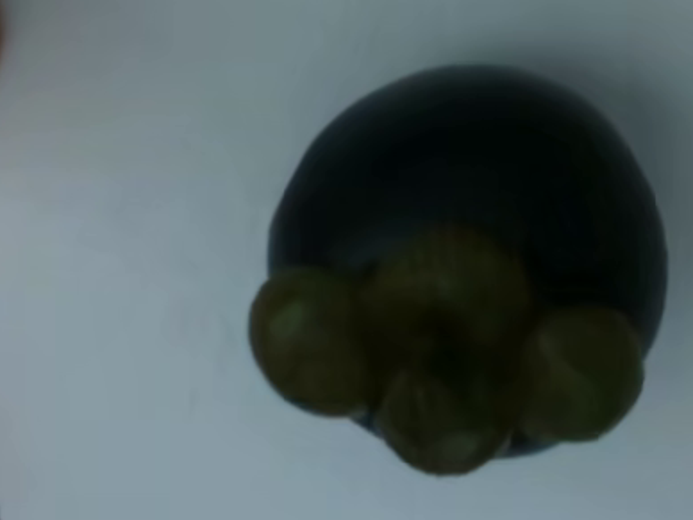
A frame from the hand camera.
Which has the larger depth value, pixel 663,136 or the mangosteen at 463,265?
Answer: Pixel 663,136.
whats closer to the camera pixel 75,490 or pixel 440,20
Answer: Pixel 440,20.
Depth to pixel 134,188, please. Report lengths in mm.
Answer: 215 mm.
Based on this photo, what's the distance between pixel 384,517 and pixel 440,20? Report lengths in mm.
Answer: 100 mm.
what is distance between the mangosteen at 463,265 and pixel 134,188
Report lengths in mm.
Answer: 91 mm.
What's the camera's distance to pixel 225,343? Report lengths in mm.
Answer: 219 mm.
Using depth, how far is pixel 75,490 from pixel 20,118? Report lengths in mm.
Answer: 78 mm.
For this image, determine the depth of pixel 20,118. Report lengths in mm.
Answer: 216 mm.
